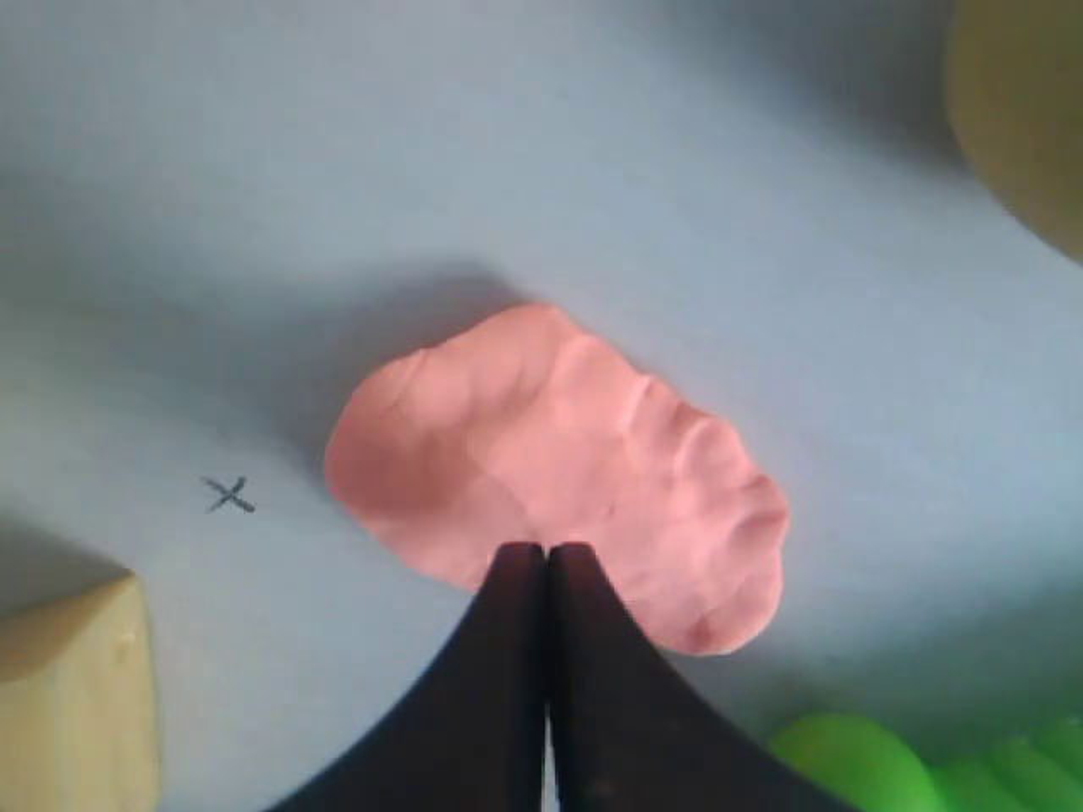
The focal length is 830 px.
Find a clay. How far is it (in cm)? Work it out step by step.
Pixel: (510, 432)
Edges: (380, 369), (765, 625)
Size in pixels = sqrt((765 - 380)^2 + (625 - 369)^2) = 462 px
Actual size: about 8.1 cm
Depth = focal length * actual size / size in pixels = 830 * 8.1 / 462 = 14.6 cm
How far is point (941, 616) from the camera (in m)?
0.158
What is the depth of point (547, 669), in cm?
10.0
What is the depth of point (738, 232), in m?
0.141
